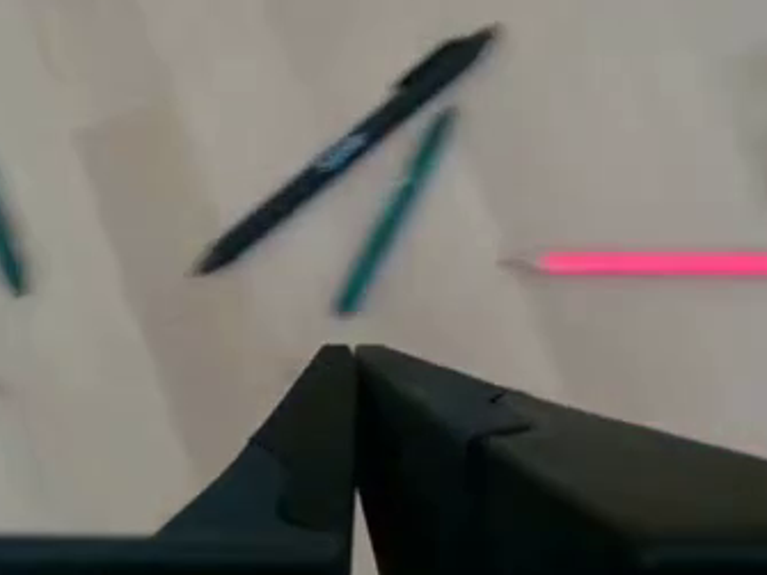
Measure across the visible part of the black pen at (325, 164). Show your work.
True size ≈ 15.0 cm
Edge pixels: (198, 271), (493, 25)
Size in pixels = √((493 − 198)² + (271 − 25)²) = 384 px
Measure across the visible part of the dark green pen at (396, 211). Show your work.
True size ≈ 9.1 cm
Edge pixels: (341, 315), (452, 107)
Size in pixels = √((452 − 341)² + (315 − 107)²) = 236 px
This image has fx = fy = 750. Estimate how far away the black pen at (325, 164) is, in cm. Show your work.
Depth = focal length × true size / size in pixels = 750 × 15.0 / 384 = 29.3 cm
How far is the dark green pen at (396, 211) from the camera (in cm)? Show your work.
Depth = focal length × true size / size in pixels = 750 × 9.1 / 236 = 28.9 cm
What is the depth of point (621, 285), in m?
0.276
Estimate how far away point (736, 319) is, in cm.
27.1
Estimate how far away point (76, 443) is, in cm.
30.0
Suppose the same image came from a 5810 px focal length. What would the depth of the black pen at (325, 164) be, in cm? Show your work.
Depth = focal length × true size / size in pixels = 5810 × 15.0 / 384 = 227.0 cm
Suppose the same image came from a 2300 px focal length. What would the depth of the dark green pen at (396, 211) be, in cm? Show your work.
Depth = focal length × true size / size in pixels = 2300 × 9.1 / 236 = 88.7 cm
